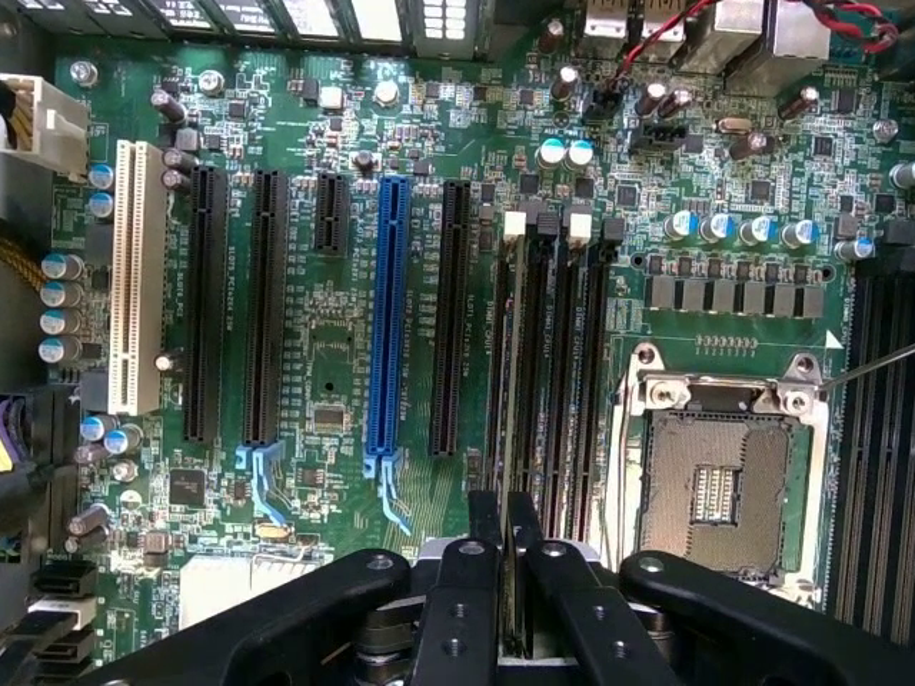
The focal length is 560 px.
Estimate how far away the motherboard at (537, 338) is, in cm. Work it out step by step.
Actual size ≈ 27.0 cm
Endpoints: (43, 351), (849, 331)
Apparent size = √((849 − 43)² + (351 − 331)²) = 806 px
Distance = focal length × actual size / apparent size = 560 × 27.0 / 806 = 18.8 cm
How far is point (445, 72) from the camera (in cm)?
18.7
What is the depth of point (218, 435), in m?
0.190
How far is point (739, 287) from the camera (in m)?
0.188
